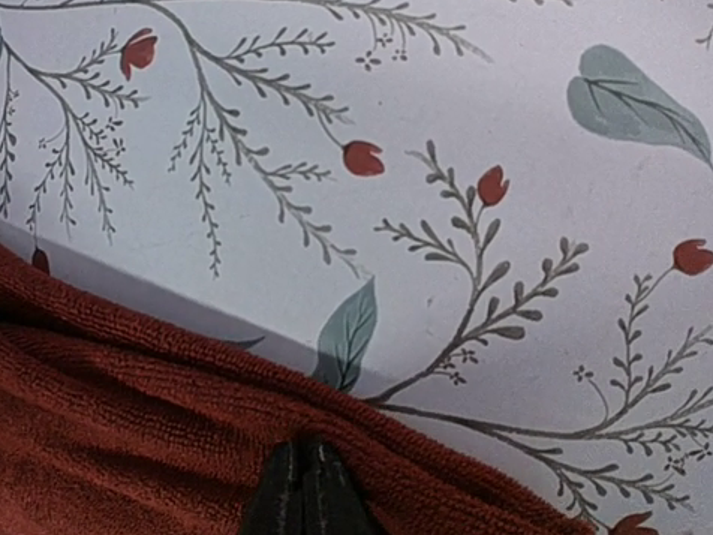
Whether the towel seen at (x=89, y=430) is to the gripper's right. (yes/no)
No.
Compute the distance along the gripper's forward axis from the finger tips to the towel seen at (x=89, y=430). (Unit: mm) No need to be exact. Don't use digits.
Sixteen millimetres.
